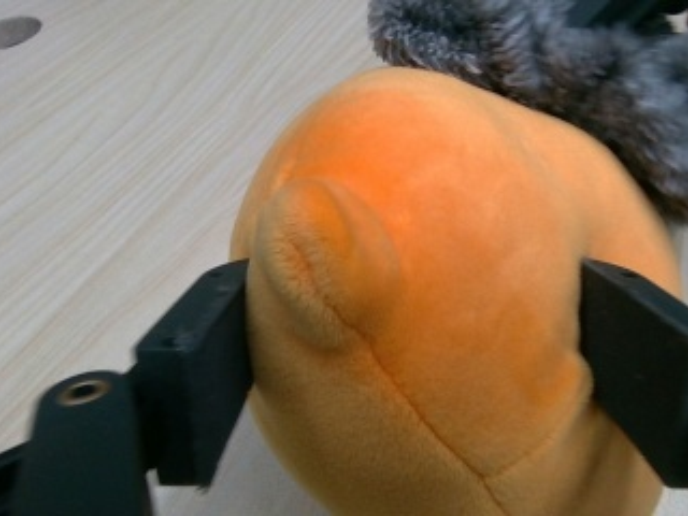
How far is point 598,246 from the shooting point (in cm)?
8.5

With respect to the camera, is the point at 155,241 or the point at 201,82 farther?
the point at 201,82

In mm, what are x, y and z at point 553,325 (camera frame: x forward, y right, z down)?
(79, 36, 12)

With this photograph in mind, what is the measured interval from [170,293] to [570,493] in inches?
6.50

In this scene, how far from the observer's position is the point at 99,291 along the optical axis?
20.2 cm

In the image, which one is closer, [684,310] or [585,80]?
[684,310]

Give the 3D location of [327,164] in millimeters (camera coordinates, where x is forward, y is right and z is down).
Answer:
(81, -3, -16)

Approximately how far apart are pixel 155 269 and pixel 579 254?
17.5 cm

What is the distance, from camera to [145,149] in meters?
0.26

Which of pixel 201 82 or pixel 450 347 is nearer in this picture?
pixel 450 347

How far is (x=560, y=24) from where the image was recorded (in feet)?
0.37

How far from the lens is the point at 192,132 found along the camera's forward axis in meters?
0.26

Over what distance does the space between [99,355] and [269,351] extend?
13.1 cm

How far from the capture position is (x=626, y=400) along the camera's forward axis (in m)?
0.07

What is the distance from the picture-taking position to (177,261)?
0.683 ft

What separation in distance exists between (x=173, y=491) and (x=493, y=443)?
115mm

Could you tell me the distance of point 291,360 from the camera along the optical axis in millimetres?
80

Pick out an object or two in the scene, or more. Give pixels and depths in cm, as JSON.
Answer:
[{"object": "orange plush toy", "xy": [446, 312], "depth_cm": 7.5}, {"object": "grey cloth", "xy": [609, 89], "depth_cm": 10.9}]
